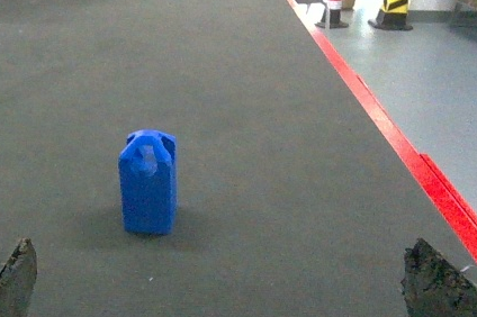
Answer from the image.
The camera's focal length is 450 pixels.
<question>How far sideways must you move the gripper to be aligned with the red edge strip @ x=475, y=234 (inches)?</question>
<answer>Roughly 10.8 in right for the red edge strip @ x=475, y=234.</answer>
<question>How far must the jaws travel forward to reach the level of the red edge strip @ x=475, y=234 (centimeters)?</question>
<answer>About 25.7 cm.</answer>
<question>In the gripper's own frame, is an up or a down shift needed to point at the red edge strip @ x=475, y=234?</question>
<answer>For pointing at the red edge strip @ x=475, y=234, the required vertical shift in the end effector's frame is down.</answer>
